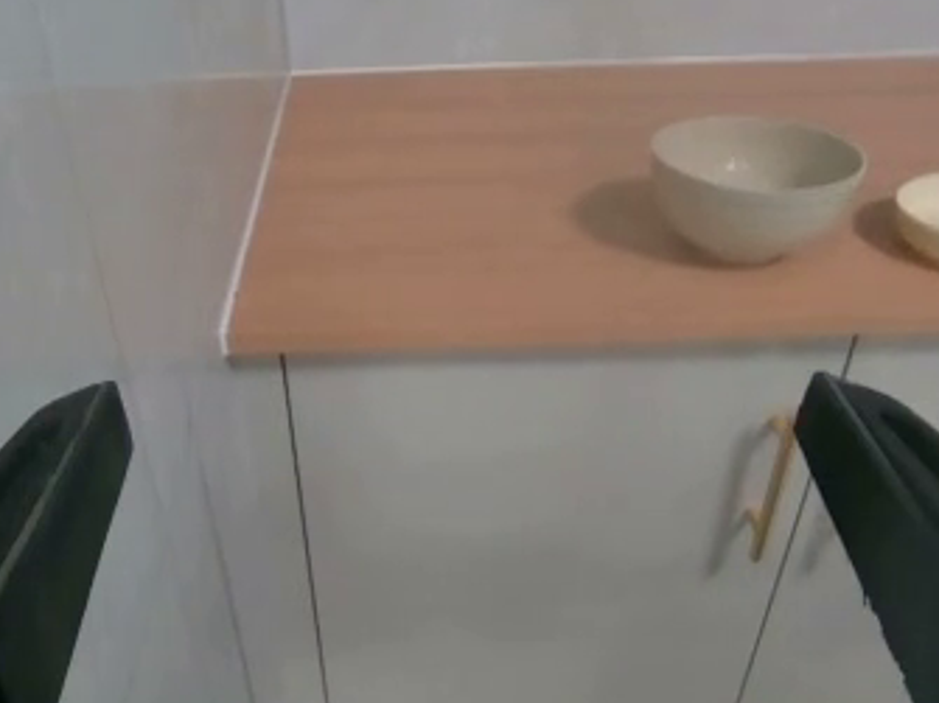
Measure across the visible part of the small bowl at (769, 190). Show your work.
Real size ≈ 12.5 cm
Opposite edges: (654, 190), (853, 190)
Apparent size = 853 - 654 = 199 px
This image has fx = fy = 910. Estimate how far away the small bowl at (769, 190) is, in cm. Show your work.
Distance = focal length · real size / apparent size = 910 · 12.5 / 199 = 57.2 cm
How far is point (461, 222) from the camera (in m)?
0.696
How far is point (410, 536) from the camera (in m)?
0.706
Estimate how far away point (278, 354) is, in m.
0.588
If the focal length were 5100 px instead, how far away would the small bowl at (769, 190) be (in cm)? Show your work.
Distance = focal length · real size / apparent size = 5100 · 12.5 / 199 = 320.4 cm
